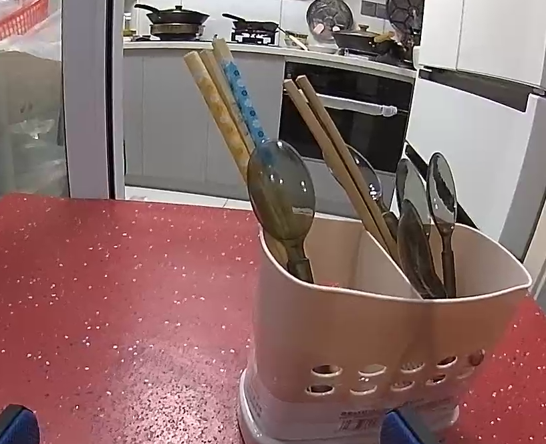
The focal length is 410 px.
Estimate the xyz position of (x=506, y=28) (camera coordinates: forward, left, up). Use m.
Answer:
(0.613, -0.437, 0.369)

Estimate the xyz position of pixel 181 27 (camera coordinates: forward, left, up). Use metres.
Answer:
(1.909, 0.423, 1.010)

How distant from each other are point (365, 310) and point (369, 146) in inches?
71.50

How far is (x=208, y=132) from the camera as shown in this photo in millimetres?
1957

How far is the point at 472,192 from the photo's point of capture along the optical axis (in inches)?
30.02

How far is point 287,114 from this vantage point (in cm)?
187.4

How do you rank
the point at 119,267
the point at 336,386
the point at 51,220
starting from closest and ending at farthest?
1. the point at 336,386
2. the point at 119,267
3. the point at 51,220

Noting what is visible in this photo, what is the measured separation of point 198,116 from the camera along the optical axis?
1930 mm

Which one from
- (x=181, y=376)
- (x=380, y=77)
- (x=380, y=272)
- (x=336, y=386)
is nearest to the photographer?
(x=336, y=386)

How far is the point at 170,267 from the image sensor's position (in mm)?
410

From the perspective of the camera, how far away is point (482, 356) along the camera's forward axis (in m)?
0.213

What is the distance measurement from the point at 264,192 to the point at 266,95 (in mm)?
1746

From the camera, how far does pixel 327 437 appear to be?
21.4 cm

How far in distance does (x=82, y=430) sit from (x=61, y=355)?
0.077 meters

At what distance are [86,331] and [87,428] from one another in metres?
0.101

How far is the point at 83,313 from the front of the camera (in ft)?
1.060

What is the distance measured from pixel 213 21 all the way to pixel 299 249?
83.37 inches

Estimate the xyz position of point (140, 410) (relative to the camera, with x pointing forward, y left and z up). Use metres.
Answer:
(0.239, 0.085, -0.123)

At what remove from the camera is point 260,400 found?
8.29 inches

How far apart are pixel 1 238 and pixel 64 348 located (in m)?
0.240

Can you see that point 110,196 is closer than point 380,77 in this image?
Yes

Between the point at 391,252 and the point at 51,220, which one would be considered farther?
the point at 51,220

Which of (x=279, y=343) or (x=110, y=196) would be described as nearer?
(x=279, y=343)
